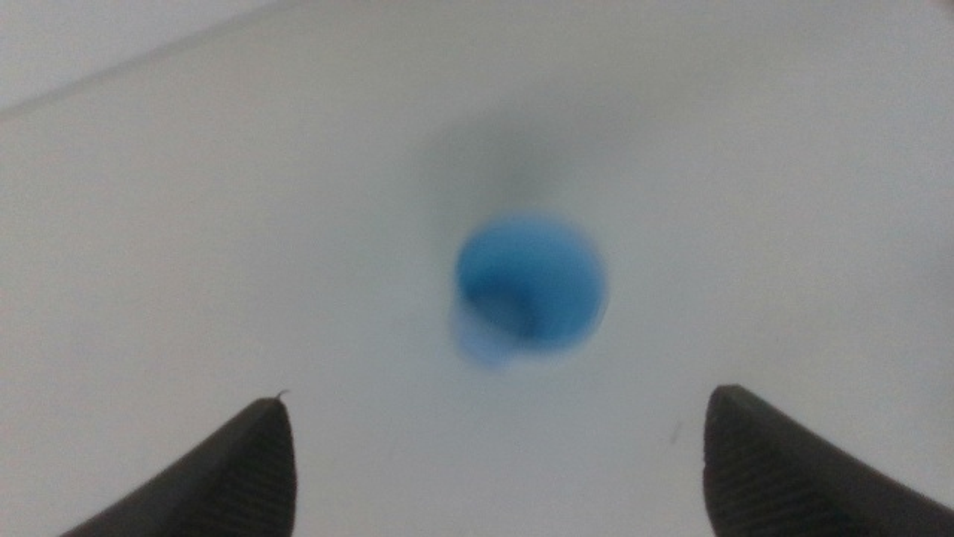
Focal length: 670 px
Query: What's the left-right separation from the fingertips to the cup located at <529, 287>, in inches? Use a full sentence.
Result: Measured left/right from the fingertips, the cup located at <529, 287> sits 1.0 in to the right.
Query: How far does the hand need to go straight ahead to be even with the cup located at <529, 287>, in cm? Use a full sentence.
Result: For the fingertips to be even with the cup located at <529, 287>, the arm must advance 25.2 cm.
